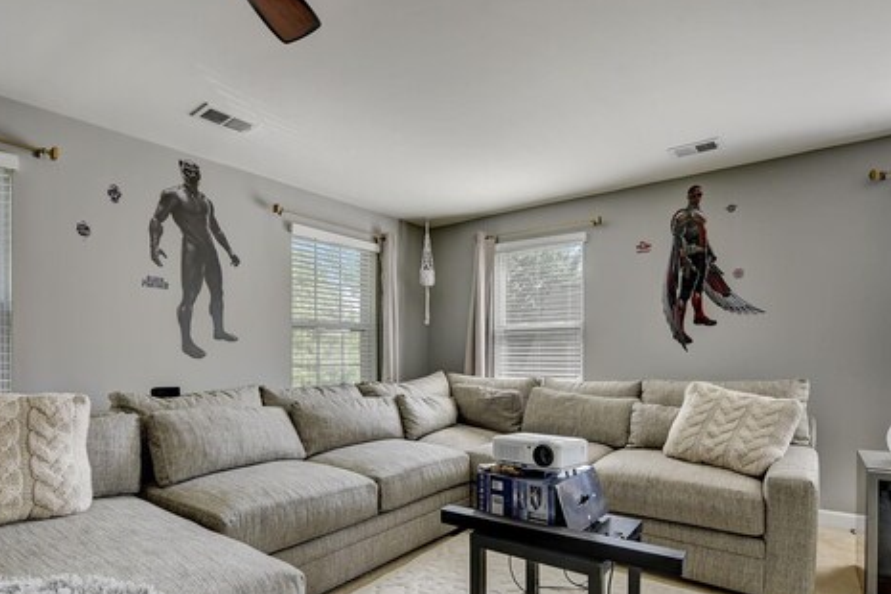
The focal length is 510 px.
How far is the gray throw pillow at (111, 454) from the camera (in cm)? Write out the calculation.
Endpoints: (111, 410), (119, 495)
Physical size ~ 36.2 cm
Size in pixels = sqrt((119 - 111)**2 + (495 - 410)**2) = 85 px
Depth = focal length * physical size / size in pixels = 510 * 36.2 / 85 = 217.2 cm
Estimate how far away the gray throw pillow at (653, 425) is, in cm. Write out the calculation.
Endpoints: (630, 415), (674, 420)
Physical size ~ 26.8 cm
Size in pixels = sqrt((674 - 630)**2 + (420 - 415)**2) = 44 px
Depth = focal length * physical size / size in pixels = 510 * 26.8 / 44 = 310.6 cm
